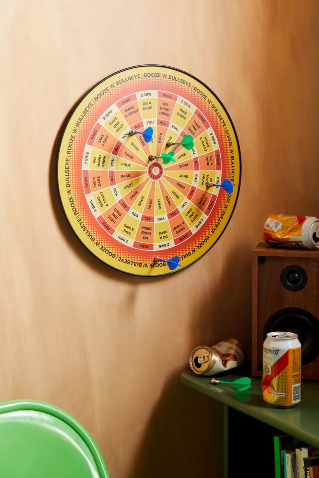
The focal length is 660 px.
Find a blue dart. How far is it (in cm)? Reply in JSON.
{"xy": [223, 185], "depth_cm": 121.0}
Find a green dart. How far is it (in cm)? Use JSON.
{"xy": [236, 383], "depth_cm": 112.7}
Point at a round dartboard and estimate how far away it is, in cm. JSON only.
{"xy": [150, 169], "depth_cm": 118.8}
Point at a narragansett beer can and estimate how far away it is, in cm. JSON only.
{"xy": [281, 369], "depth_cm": 104.0}
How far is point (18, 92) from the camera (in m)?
1.080
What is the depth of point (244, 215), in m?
1.297
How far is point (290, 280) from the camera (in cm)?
116.1
